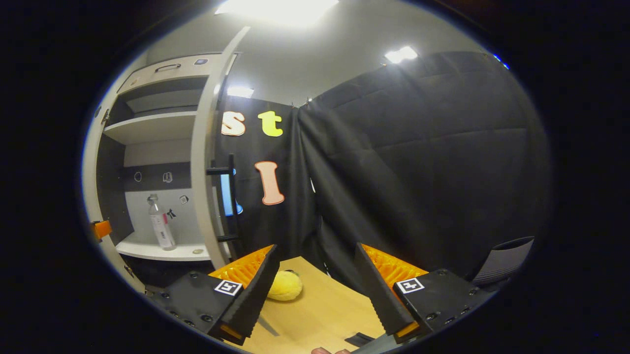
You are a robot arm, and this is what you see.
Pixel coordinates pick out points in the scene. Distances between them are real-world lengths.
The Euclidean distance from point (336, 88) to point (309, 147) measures 56.3 centimeters.
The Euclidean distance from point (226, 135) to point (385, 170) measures 92.9 centimeters.
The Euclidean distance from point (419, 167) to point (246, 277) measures 71.6 centimeters.
